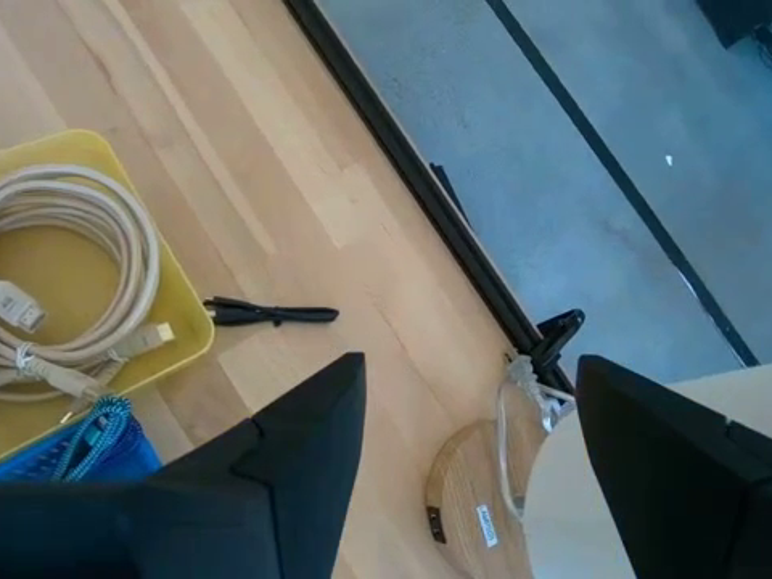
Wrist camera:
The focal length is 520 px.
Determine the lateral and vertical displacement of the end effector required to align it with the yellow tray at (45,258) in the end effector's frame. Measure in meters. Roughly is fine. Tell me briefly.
It's 0.30 m to the left and 0.06 m down.
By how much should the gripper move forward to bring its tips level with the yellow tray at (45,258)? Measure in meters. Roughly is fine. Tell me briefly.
Around 0.28 m forward.
